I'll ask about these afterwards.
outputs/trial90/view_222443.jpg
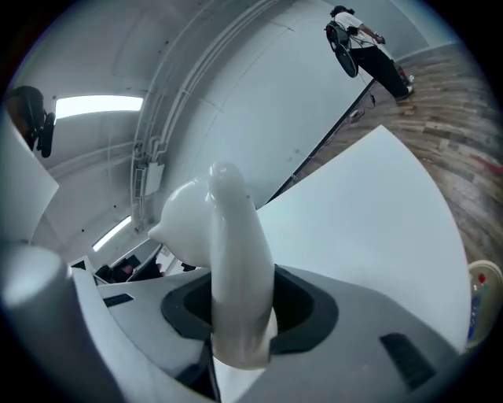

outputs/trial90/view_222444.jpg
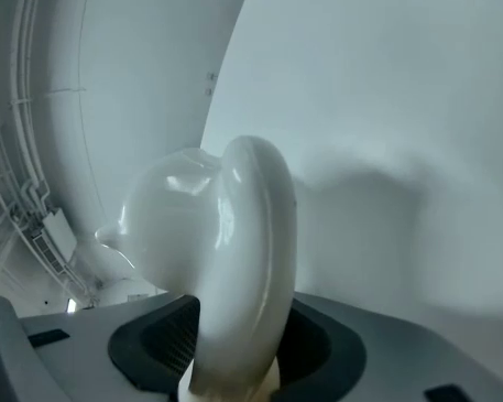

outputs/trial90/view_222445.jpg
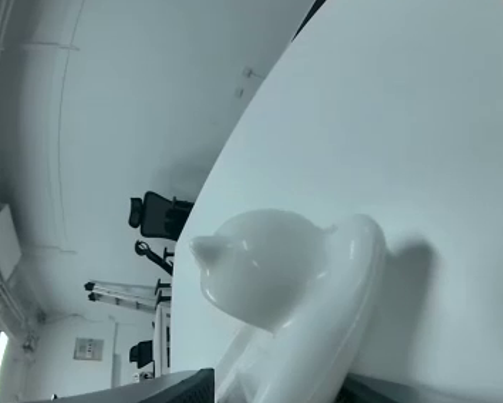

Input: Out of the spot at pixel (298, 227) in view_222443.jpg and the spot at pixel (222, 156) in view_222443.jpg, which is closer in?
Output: The spot at pixel (298, 227) in view_222443.jpg.
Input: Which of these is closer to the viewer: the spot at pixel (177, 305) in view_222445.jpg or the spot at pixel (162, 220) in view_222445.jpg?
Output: The spot at pixel (177, 305) in view_222445.jpg, it seems.
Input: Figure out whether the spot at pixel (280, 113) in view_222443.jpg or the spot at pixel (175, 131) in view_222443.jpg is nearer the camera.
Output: That's the spot at pixel (280, 113) in view_222443.jpg.
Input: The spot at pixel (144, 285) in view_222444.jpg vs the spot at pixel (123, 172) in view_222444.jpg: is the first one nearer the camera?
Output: no
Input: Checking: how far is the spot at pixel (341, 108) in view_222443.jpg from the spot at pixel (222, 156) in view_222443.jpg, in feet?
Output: It's about 9.0 ft.
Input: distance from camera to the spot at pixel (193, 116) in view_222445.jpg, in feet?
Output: Close to 7.7 ft.
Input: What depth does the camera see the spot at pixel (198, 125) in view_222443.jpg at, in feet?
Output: The camera is 7.2 ft from the spot at pixel (198, 125) in view_222443.jpg.
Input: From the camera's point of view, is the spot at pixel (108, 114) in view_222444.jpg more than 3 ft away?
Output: yes
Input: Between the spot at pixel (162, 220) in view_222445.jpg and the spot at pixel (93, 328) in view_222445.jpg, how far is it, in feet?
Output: The distance is about 9.5 ft.
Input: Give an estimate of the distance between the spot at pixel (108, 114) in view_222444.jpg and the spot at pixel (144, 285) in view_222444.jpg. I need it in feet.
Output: It comes to 12.4 ft.
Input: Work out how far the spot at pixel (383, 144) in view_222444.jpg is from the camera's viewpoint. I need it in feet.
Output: Looks like 0.3 ft.
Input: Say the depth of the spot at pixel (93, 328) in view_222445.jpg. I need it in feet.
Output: Maybe 9.9 ft.
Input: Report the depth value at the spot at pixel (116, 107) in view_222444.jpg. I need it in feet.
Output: Depth: 5.3 ft.
